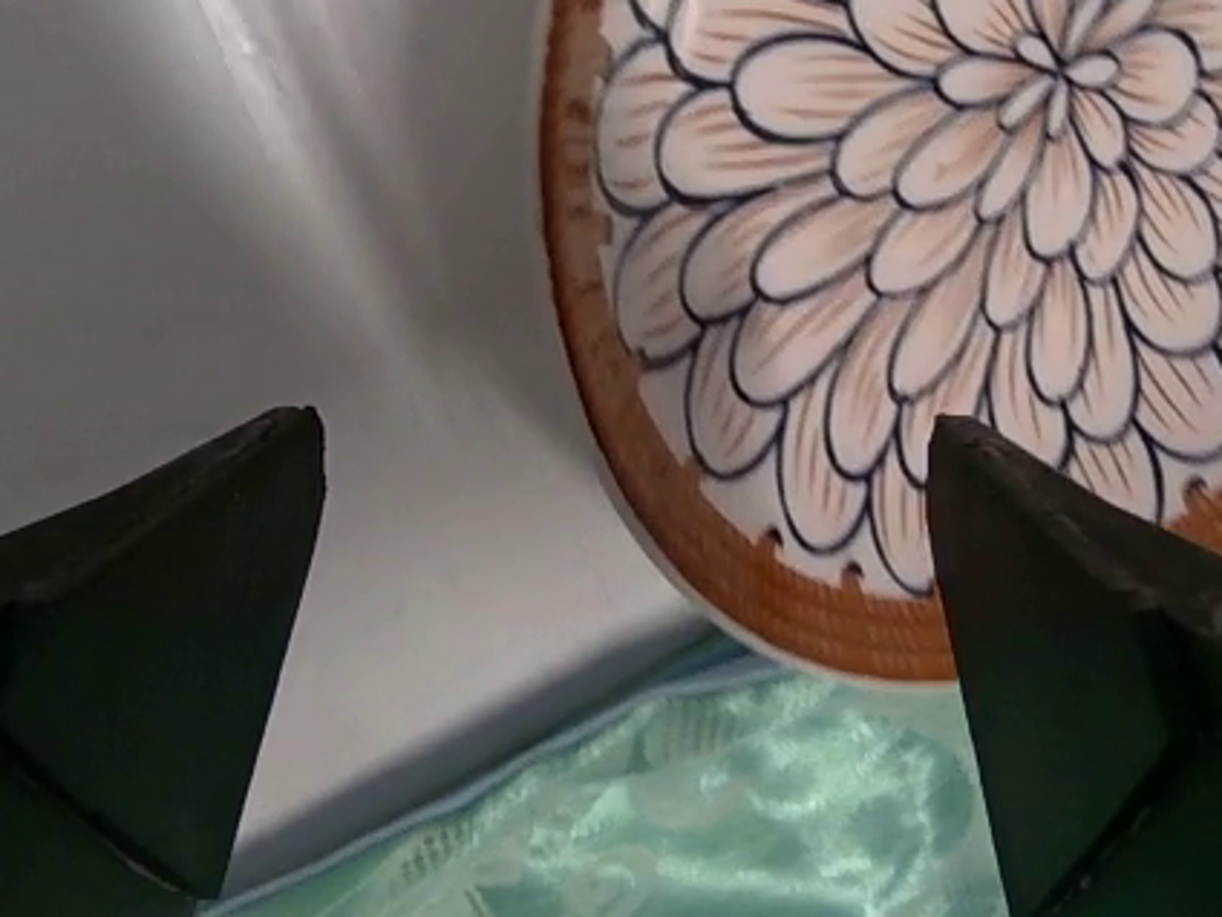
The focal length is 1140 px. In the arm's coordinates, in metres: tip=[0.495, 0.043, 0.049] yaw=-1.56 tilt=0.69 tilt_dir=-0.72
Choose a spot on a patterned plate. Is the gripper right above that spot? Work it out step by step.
Patterned plate: pixel (1073, 10)
Spot straight below the gripper: (598, 420)
Gap right in the image ≈ 0.102 m
Gap up in the image ≈ 0.046 m
Image right, in the arm's axes = (cos(yaw), sin(yaw)) = (cos(-1.56), sin(-1.56)) = (0.011, -1.000)
Image up, in the arm's axes = (-sin(yaw), cos(yaw)) = (1.000, 0.011)
Move = gap right × image right + gap up × image up = 0.102 × (0.011, -1.000) + 0.046 × (1.000, 0.011) = (0.047, -0.101) m
Target = tip + move = (0.495, 0.043) + (0.047, -0.101) = (0.542, -0.058) m
Length of the move = √(0.047² + (-0.101)²) = 0.111 m
Lined up (within 0.02 m)? 0.111 ≥ 0.02, so no
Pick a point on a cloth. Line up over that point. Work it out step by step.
Cloth: pixel (759, 826)
Spot straight below the gripper: (598, 420)
Gap right in the image ≈ 0.046 m
Gap up in the image ≈ -0.120 m
Image right, in the arm's axes = (cos(yaw), sin(yaw)) = (cos(-1.56), sin(-1.56)) = (0.011, -1.000)
Image up, in the arm's axes = (-sin(yaw), cos(yaw)) = (1.000, 0.011)
Move = gap right × image right + gap up × image up = 0.046 × (0.011, -1.000) + (-0.120) × (1.000, 0.011) = (-0.119, -0.047) m
Target = tip + move = (0.495, 0.043) + (-0.119, -0.047) = (0.376, -0.004) m
Length of the move = √((-0.119)² + (-0.047)²) = 0.128 m
Lined up before moving (within 0.02 m)? 0.128 ≥ 0.02, so no
